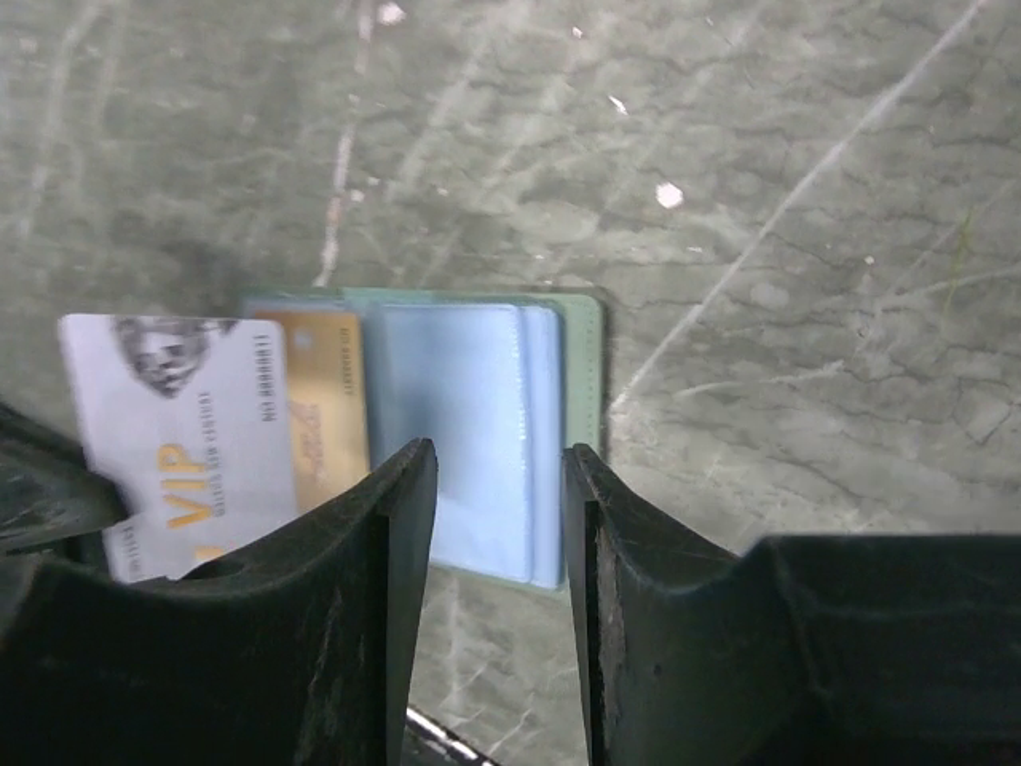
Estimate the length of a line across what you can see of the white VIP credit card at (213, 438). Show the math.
True size ≈ 5.5 cm
Opposite edges: (86, 450), (287, 432)
Size in the image = sqrt((287 - 86)^2 + (450 - 432)^2) = 202 px
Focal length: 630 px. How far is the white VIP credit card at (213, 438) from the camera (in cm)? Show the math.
Depth = focal length * true size / size in the image = 630 * 5.5 / 202 = 17.2 cm
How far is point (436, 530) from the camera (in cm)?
22.8
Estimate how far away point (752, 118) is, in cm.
16.6
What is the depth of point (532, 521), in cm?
21.0
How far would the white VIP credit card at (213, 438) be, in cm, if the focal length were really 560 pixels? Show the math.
Depth = focal length * true size / size in the image = 560 * 5.5 / 202 = 15.2 cm
